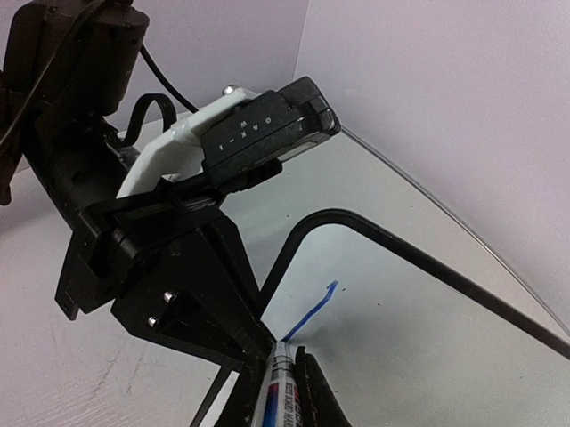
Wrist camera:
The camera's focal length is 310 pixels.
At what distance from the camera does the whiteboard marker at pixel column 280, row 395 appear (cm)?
7.0cm.
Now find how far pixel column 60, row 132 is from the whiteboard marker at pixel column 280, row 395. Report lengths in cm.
15.5cm.
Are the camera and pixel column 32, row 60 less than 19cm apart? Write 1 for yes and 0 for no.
1
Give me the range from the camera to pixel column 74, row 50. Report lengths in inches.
4.0in.
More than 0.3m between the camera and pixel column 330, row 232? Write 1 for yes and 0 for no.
0
